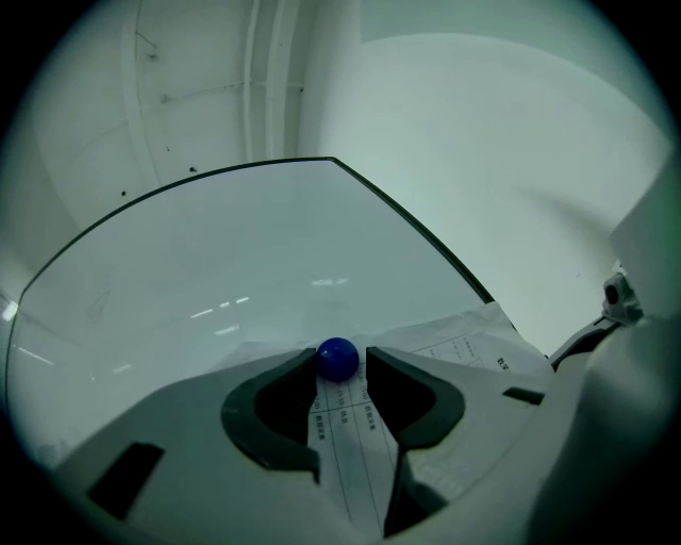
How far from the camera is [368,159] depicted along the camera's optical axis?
0.84m

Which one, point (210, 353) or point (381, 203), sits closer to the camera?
point (210, 353)

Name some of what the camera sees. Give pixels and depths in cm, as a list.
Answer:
- magnet (336, 360): 10.1 cm

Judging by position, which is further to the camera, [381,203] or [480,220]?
[480,220]

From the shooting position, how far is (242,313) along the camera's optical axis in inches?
4.47

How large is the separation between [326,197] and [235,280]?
179 mm

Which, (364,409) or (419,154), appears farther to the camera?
(419,154)

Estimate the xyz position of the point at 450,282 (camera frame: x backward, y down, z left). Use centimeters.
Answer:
(-17.1, 1.3, -13.2)

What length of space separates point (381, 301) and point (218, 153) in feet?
7.76

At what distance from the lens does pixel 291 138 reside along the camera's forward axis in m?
1.55

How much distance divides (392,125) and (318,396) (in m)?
1.03

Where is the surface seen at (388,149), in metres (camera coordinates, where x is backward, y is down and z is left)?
(-0.705, -0.640, -0.250)

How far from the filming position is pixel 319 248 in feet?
0.56

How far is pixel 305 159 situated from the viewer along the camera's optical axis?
0.34 meters

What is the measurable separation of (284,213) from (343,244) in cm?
9.0

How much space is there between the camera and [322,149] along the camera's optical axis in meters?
1.22

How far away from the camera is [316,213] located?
0.21 metres

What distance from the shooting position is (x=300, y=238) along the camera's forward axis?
0.17m
